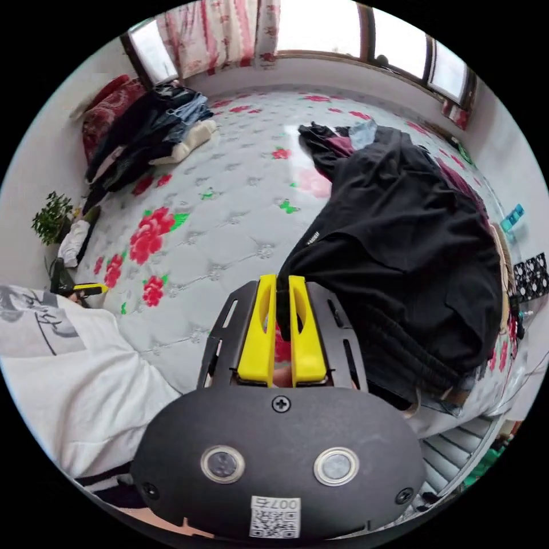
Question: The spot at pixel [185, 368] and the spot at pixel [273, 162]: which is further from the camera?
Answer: spot at pixel [273, 162]

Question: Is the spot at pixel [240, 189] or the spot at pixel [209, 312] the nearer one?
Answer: spot at pixel [209, 312]

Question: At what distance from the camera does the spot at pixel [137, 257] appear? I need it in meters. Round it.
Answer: 0.38

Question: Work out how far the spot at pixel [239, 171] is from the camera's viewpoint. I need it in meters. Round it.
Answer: 0.43

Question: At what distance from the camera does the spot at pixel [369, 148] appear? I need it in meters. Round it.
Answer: 0.35

